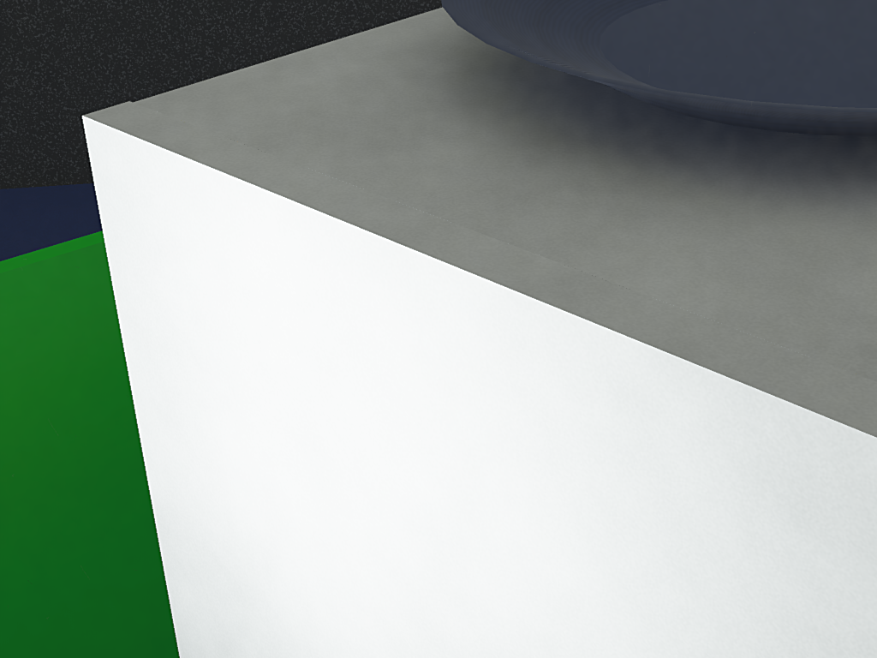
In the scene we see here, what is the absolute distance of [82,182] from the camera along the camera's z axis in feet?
10.779

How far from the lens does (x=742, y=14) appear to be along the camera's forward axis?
1.395ft

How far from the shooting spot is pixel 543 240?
28.6 centimetres

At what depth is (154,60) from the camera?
123.83 inches

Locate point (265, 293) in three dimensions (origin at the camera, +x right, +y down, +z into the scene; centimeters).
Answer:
(-4.6, -0.9, 33.4)

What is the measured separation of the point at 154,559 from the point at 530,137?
35.66 inches

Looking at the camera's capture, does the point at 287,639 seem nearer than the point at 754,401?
No

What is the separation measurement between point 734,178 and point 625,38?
10.9 cm

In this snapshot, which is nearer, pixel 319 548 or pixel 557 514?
pixel 557 514

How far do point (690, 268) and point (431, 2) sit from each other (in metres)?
2.973

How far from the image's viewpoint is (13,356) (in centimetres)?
99.5

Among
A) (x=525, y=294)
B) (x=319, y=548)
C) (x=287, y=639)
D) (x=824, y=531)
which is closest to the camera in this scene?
(x=824, y=531)

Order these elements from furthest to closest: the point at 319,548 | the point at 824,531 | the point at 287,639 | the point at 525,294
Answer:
the point at 287,639, the point at 319,548, the point at 525,294, the point at 824,531

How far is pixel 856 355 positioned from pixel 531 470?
0.078 m

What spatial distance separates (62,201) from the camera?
318.8cm

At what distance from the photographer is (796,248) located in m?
0.278

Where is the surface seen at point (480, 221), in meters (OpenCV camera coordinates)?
(0.010, -0.025, 0.296)

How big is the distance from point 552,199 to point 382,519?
0.097 metres

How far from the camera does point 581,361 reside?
257 mm

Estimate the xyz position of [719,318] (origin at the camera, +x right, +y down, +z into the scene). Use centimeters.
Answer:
(5.6, -0.2, 25.2)

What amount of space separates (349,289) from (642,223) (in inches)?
2.83

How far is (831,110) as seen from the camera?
287 mm
